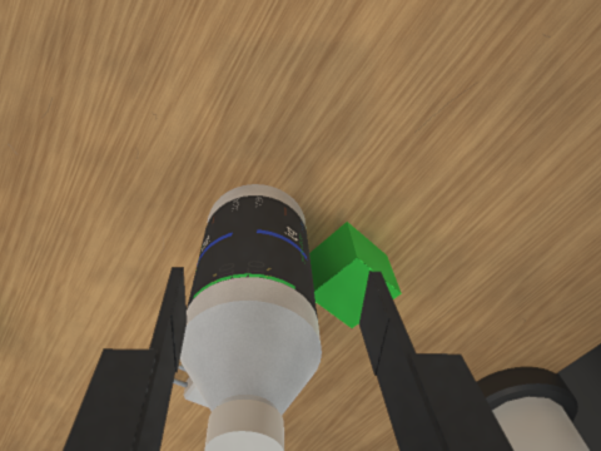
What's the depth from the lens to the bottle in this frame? approx. 18cm
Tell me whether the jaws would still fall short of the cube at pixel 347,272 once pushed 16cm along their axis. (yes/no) no
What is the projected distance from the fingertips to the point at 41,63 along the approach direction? approx. 14cm
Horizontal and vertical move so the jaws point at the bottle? left: 1cm, down: 3cm
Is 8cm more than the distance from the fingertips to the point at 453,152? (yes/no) no
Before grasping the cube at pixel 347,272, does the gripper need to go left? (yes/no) no
